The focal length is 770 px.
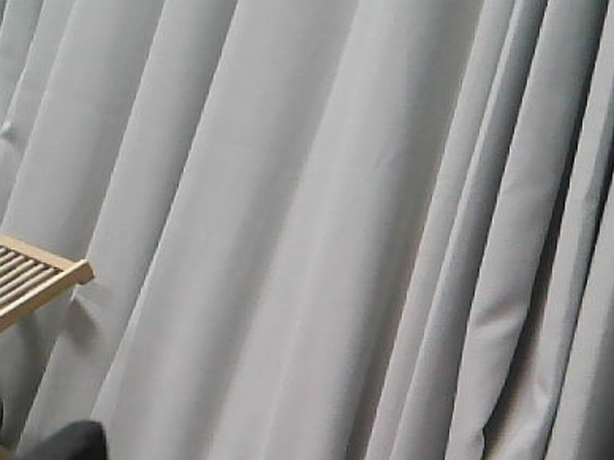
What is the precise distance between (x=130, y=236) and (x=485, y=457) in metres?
0.531

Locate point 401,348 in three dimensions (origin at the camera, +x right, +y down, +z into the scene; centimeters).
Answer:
(8.6, 10.9, 70.4)

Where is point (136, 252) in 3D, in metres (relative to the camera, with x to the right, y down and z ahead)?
(-0.205, 0.028, 0.971)

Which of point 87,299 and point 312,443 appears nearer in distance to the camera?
point 312,443

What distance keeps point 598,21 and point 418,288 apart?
28.5 centimetres

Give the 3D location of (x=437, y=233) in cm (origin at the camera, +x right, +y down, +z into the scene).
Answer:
(12.0, 0.3, 70.3)

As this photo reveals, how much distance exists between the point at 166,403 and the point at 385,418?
294 millimetres

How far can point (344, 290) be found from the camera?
76.5 cm

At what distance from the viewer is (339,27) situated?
2.925ft

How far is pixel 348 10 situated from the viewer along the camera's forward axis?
895mm

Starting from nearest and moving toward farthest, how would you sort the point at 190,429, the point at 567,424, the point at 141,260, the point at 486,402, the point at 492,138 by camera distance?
the point at 567,424, the point at 486,402, the point at 492,138, the point at 190,429, the point at 141,260

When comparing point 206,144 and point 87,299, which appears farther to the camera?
point 87,299

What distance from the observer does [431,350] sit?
676mm

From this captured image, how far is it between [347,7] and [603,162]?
0.388 meters

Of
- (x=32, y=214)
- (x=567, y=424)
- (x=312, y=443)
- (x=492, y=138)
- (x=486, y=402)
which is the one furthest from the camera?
(x=32, y=214)

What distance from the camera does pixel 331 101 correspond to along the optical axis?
0.884m

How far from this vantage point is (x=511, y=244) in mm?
656

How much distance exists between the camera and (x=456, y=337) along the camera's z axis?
68.1 centimetres

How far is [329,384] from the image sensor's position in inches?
29.76

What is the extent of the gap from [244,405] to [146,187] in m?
0.298

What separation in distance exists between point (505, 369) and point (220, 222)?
380 mm

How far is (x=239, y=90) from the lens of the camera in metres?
0.895

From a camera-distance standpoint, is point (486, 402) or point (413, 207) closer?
point (486, 402)
